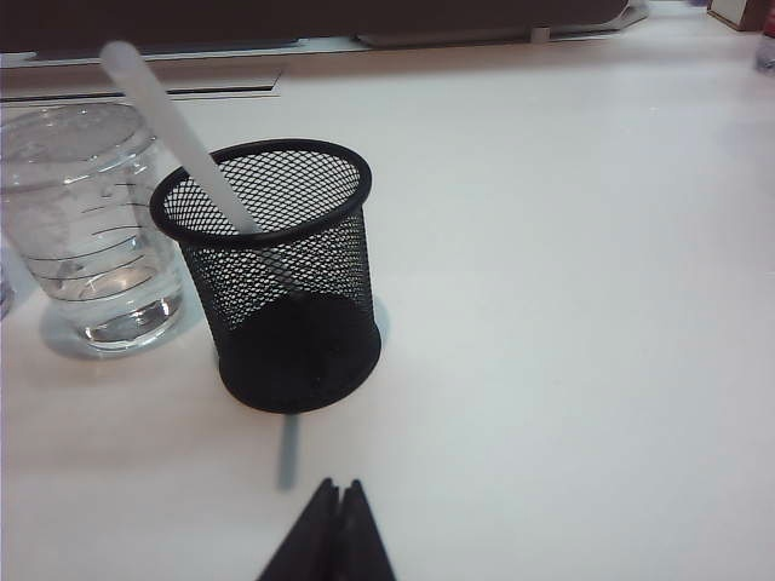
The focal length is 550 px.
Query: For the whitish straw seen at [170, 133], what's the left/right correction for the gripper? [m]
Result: Roughly 0.048 m left for the whitish straw seen at [170, 133].
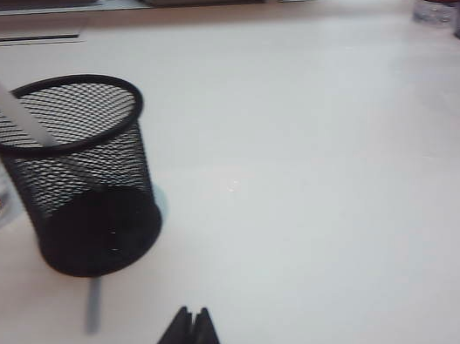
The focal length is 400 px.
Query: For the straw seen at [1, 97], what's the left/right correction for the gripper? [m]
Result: Roughly 0.078 m left for the straw seen at [1, 97].
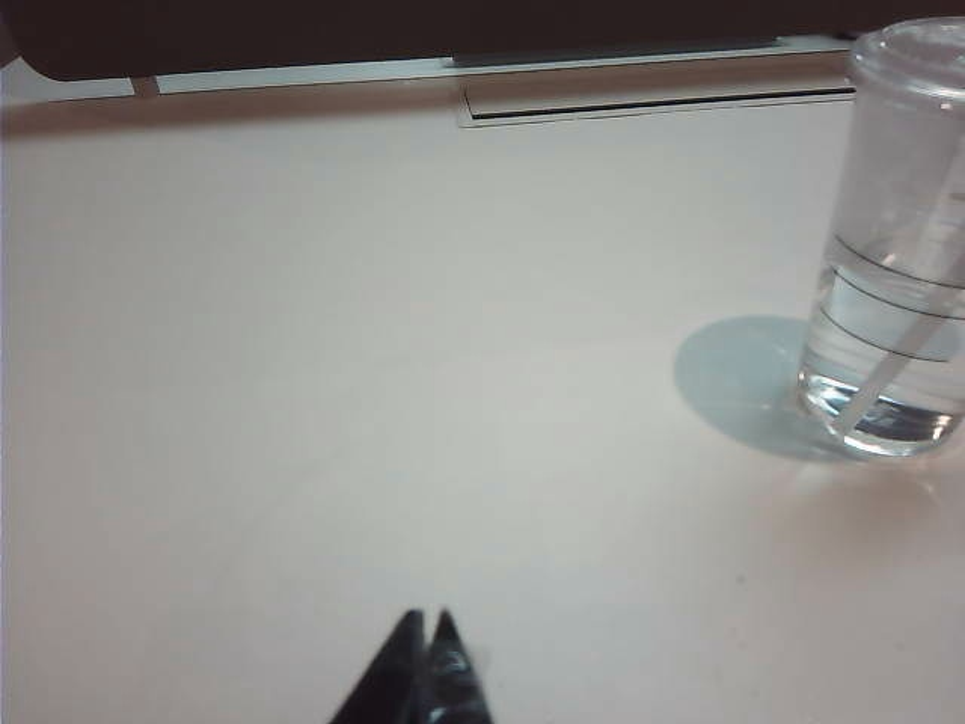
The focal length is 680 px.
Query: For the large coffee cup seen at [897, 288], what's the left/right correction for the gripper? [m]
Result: Roughly 0.149 m right for the large coffee cup seen at [897, 288].
